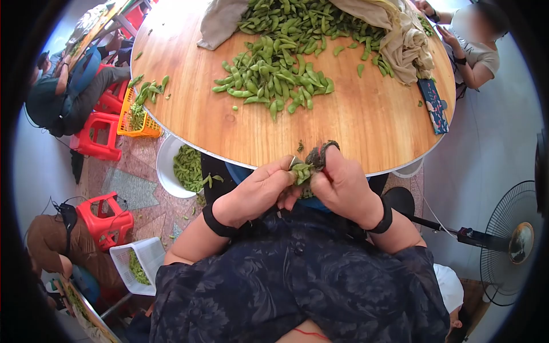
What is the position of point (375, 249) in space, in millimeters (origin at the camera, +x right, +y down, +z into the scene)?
(180, 144, 275)

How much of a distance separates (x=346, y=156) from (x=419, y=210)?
1280 mm

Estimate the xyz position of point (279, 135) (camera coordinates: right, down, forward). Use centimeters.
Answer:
(-0.4, -6.3, 29.2)

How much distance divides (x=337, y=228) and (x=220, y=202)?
223 millimetres

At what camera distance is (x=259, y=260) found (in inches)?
8.10

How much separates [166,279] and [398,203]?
4.375 feet

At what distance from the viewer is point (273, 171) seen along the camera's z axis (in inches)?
9.10

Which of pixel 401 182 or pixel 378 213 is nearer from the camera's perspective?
pixel 378 213

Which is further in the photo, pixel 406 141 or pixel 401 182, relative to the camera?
pixel 401 182

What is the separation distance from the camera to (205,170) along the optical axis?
0.475 metres

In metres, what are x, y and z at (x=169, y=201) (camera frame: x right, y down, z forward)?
(-0.772, 0.196, 1.027)

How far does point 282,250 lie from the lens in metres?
0.225

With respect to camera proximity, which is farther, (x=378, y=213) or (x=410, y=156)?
(x=410, y=156)

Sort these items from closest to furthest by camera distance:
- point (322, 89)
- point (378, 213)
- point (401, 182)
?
point (378, 213)
point (322, 89)
point (401, 182)

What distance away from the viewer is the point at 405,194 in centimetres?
105.3

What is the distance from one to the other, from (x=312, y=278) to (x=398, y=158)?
282 millimetres

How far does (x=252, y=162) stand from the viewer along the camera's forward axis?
0.290 metres

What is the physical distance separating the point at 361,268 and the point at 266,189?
0.171 metres

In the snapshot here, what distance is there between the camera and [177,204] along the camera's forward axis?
103.0cm

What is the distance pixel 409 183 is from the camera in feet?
3.516

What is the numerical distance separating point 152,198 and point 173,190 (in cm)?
59.5

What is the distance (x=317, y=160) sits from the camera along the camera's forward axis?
22.2cm

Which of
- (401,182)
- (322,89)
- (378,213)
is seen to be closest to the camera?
(378,213)
